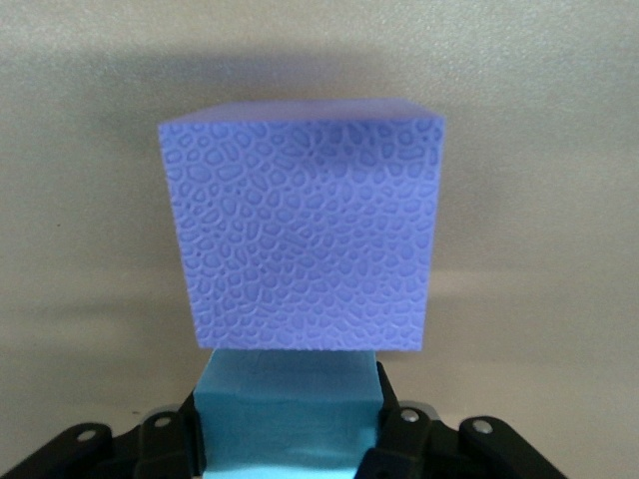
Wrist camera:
depth at the blue block at (291, 409) = 4.6 in
purple block position in the image = (305, 235)
